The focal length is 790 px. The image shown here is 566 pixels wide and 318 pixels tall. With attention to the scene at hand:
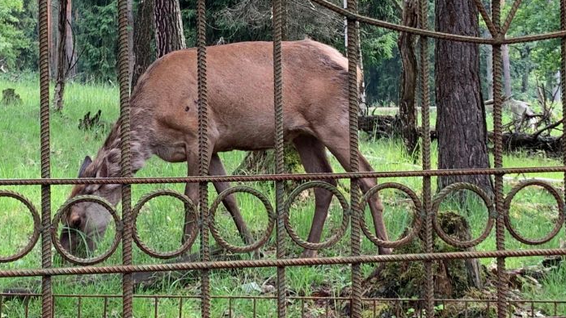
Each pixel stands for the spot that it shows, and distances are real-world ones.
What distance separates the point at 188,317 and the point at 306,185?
262 cm

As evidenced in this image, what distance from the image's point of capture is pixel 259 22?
675 inches

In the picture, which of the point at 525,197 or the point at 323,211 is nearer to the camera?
the point at 323,211

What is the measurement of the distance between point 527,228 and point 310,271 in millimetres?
2514

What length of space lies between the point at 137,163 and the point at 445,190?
4.05 metres

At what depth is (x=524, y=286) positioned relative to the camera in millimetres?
5511

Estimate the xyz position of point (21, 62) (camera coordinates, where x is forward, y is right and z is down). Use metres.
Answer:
(35.88, -12.27, -4.53)

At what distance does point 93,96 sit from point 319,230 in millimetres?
9761

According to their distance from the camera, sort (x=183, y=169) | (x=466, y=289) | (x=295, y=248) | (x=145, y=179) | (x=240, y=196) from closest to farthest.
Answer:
(x=145, y=179)
(x=466, y=289)
(x=295, y=248)
(x=240, y=196)
(x=183, y=169)

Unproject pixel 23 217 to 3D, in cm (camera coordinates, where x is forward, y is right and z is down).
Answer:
(677, -228, 52)

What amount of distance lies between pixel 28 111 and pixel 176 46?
3857mm

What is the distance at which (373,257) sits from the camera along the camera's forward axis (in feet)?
8.84

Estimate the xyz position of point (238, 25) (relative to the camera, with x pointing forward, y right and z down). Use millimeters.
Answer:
(16467, -927, -2813)

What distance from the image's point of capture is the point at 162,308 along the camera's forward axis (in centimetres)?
500

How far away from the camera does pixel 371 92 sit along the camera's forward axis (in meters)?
44.2

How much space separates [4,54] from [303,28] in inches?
689

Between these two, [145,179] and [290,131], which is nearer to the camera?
[145,179]

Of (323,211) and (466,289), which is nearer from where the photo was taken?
(466,289)

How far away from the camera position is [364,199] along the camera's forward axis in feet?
8.56

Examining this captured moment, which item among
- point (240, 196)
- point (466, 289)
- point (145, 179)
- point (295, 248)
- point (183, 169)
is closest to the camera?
point (145, 179)

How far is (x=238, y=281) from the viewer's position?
5565 mm

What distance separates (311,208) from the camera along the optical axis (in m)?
7.61

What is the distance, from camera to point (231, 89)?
6409mm
